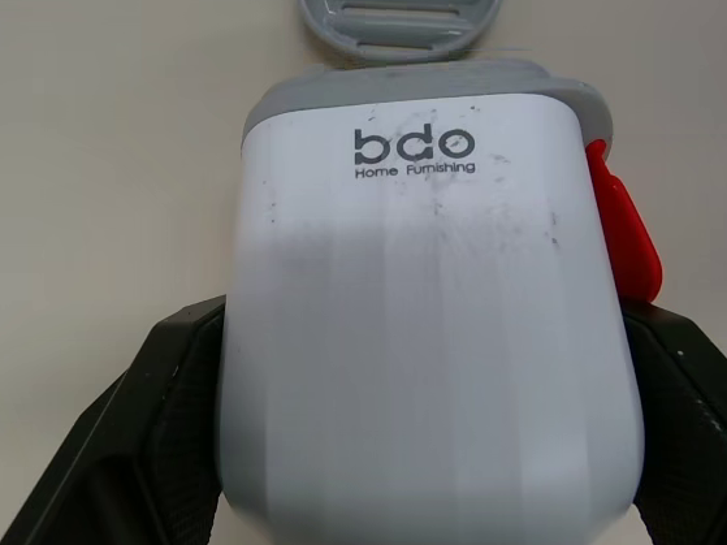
Prompt: Could you estimate how far the spot at (511, 506) is from the camera? (Unit: centimetres) Just the number.
Response: 6.1

Prompt: how far is it the spot at (204, 418) to the spot at (148, 544)
(Unit: centimetres) Just the number.
Response: 1.7

Prompt: Report the depth value at the spot at (340, 239). (Unit: centimetres) Just the number.
Response: 7.6

